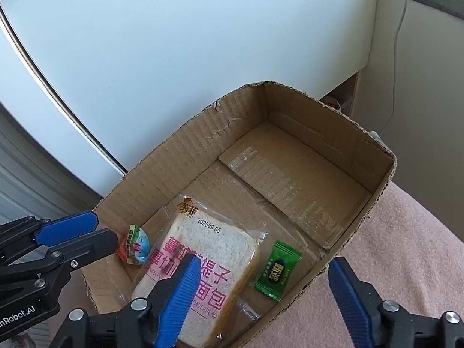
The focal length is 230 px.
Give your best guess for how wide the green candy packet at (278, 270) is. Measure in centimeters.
~2.2 cm.

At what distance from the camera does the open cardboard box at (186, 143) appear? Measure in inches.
~8.5 in.

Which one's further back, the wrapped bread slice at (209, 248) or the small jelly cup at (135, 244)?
The small jelly cup.

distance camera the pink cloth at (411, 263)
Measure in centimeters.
~17.6 cm.

